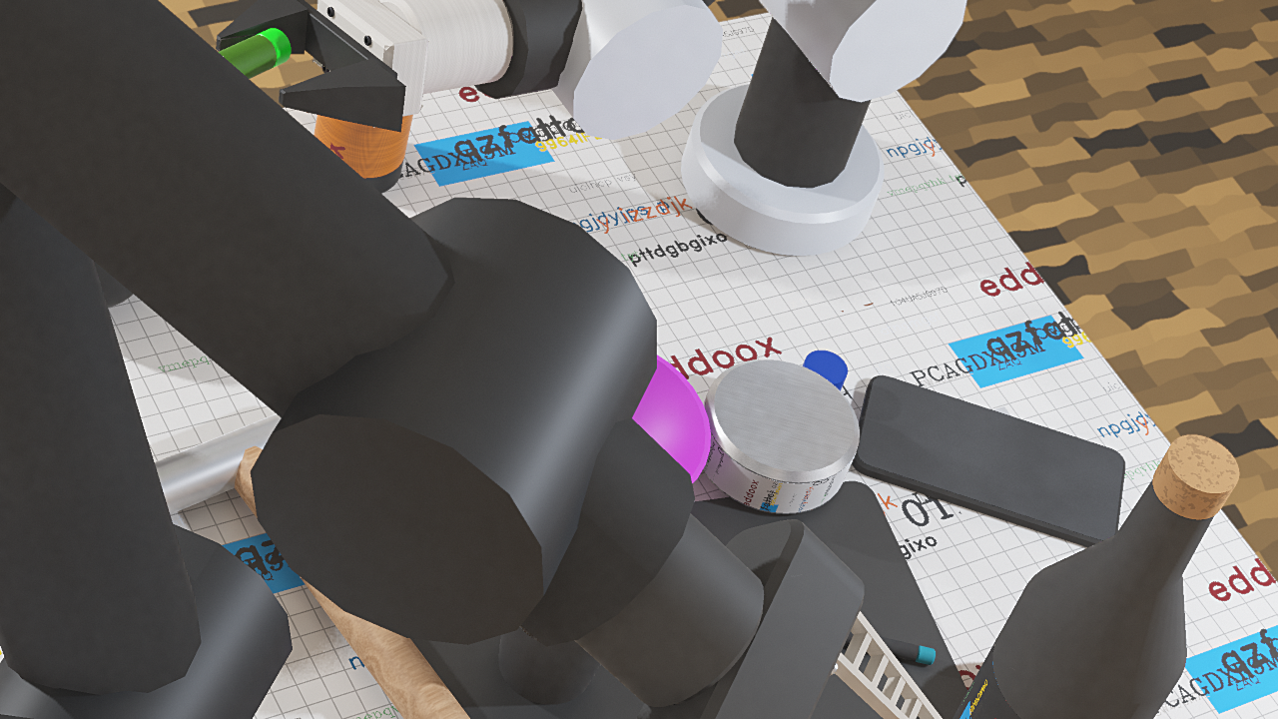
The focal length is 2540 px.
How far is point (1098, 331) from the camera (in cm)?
261.6
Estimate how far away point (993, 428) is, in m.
1.416
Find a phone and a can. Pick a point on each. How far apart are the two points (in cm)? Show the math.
Phone: pixel (989, 461), depth ≈ 139.9 cm
Can: pixel (779, 436), depth ≈ 133.7 cm
Difference across the image ≈ 12.0 cm
Depth difference = 139.9 - 133.7 = 6.2 cm
Straight-line distance = √(difference across the image² + depth difference²) = √(12.0² + 6.2²) = 13.5 cm
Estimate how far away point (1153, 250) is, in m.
2.718
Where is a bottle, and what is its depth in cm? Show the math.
Location: (1109, 607)
Edge pixels: (1054, 563), (1185, 636)
Span in the image = √((1185 - 1054)² + (636 - 563)²) = 150 px
Real span ≈ 6.2 cm
Distance from the camera = focal length × real span / span in the image = 2540 × 6.2 / 150 = 105.0 cm
